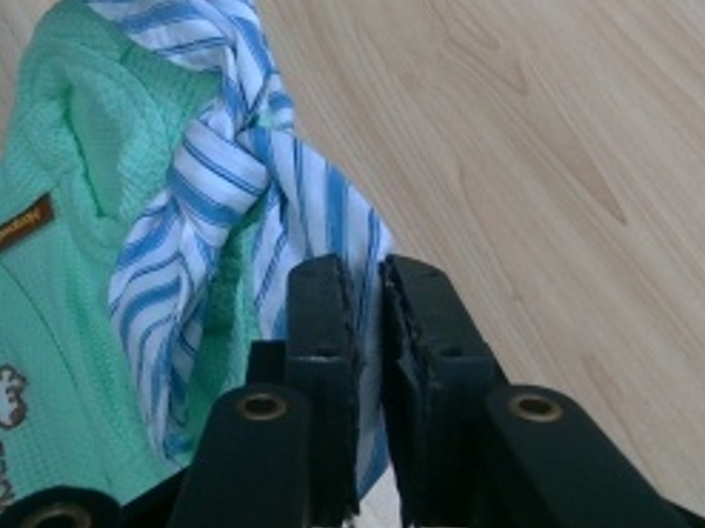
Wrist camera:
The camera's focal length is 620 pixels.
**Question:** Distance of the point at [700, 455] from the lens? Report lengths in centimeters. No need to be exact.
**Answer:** About 25cm.

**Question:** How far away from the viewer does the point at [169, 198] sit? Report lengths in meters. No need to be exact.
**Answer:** Depth: 0.11m.

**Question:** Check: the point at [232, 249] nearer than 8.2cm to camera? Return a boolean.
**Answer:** False

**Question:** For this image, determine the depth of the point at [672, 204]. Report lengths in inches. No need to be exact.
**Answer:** About 11in from the camera.

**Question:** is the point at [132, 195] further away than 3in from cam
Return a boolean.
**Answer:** True

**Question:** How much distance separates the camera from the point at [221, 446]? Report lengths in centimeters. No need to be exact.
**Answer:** I'd say 6cm.

